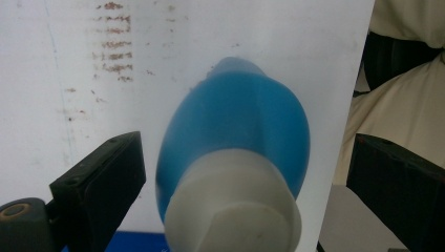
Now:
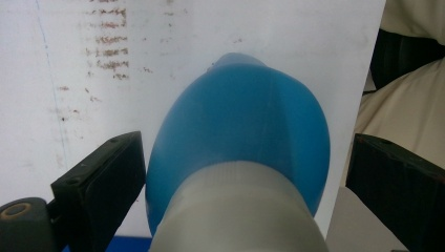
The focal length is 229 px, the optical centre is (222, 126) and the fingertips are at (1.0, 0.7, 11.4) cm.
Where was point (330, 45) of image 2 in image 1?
[321, 49]
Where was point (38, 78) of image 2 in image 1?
[46, 80]
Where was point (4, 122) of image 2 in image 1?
[14, 122]
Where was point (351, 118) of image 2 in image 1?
[342, 118]
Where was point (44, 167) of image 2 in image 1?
[51, 165]
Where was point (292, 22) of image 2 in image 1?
[286, 28]
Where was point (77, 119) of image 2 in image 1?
[83, 119]
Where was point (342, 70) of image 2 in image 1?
[334, 73]
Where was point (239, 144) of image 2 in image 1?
[234, 135]
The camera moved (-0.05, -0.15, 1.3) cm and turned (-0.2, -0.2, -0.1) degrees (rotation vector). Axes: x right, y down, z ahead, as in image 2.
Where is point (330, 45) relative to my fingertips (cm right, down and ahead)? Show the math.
Match in image 1: (321, 49)
Lens distortion: small
Corrected for the turn = (321, 49) rotated by (0.2, 0.2, 0.1) degrees = (322, 48)
Disparity in x = 322 - 330 = -8 px, too small to triangulate
Estimated depth ≈ 20.9 cm
Right of the camera = (x - centre x) × depth / focal length = (330 - 222) × 20.9 / 229 = 9.9 cm
Down from the camera = (y - centre y) × depth / focal length = (45 - 126) × 20.9 / 229 = -7.4 cm
From the fingertips = (right, down, depth) - fingertips = (9.9, -7.4, 20.9) - (1.0, 0.7, 11.4) = (8.9, -8.1, 9.5) cm
Would the fingertips close on that exact spot? no
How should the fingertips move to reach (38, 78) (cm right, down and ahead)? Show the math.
Match in image 1: (46, 80)
Lens distortion: small
Corrected for the turn = (46, 80) rotated by (0.2, 0.2, 0.1) degrees = (47, 79)
Disparity in x = 47 - 38 = 9 px, too small to triangulate
Estimated depth ≈ 21.8 cm
Right of the camera ≈ -17.8 cm
Down from the camera ≈ -4.7 cm
From the fingertips = (right, down, depth) - fingertips = (-17.8, -4.7, 21.8) - (1.0, 0.7, 11.4) = (-18.8, -5.4, 10.4) cm
Would the fingertips close on that exact spot? no
